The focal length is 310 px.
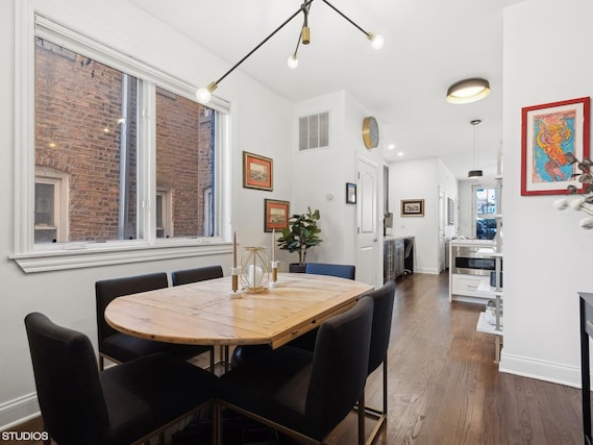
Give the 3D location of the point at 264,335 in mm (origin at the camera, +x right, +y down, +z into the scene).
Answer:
(-116, 404, 1098)

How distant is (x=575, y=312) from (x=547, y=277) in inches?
10.6

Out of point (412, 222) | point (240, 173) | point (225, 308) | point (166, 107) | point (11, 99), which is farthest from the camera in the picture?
point (412, 222)

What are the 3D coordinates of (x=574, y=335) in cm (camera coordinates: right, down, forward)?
(196, 79, 215)

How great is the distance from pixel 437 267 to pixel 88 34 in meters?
7.38

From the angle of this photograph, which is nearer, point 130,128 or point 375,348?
point 375,348

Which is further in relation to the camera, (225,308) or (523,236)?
(523,236)

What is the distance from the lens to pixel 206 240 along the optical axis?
313cm

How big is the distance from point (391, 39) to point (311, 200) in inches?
78.5

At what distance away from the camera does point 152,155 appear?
2.62 m

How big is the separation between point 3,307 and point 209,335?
1.52 m

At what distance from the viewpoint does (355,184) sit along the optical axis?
4.03 metres

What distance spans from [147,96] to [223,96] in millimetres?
804

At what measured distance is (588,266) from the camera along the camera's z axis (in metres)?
2.12

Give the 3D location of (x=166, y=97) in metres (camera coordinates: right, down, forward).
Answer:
(-1.19, -1.15, 2.80)

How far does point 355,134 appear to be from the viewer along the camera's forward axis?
4.09m

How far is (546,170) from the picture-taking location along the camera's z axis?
2.23 metres

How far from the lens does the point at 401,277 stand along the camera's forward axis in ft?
21.6

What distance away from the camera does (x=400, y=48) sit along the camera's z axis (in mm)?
2916

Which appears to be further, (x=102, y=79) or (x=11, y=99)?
(x=102, y=79)

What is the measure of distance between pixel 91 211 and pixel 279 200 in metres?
2.14

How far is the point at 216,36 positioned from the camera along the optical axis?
2.80 meters

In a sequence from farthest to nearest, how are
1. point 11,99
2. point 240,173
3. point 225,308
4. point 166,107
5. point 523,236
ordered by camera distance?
1. point 240,173
2. point 166,107
3. point 523,236
4. point 11,99
5. point 225,308
